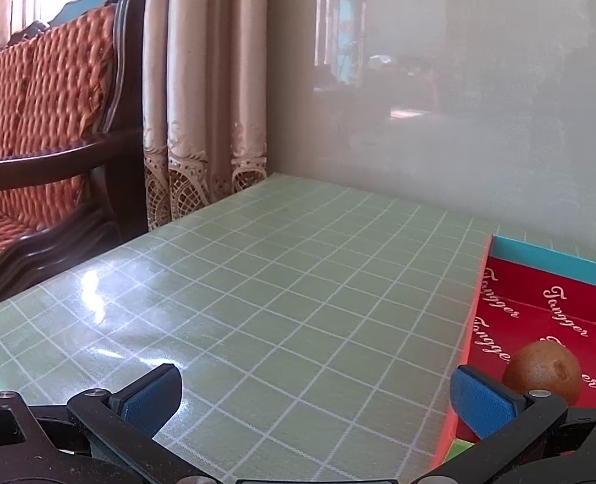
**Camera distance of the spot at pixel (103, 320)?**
28.7 centimeters, roughly.

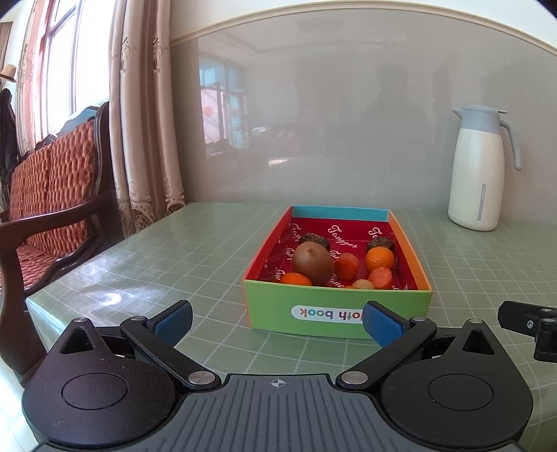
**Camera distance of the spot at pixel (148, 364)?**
6.1 centimeters, roughly.

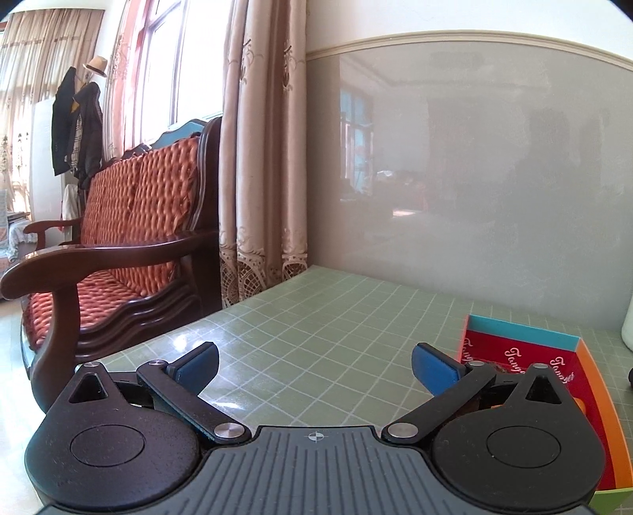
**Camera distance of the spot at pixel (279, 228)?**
67.9 centimeters, roughly.

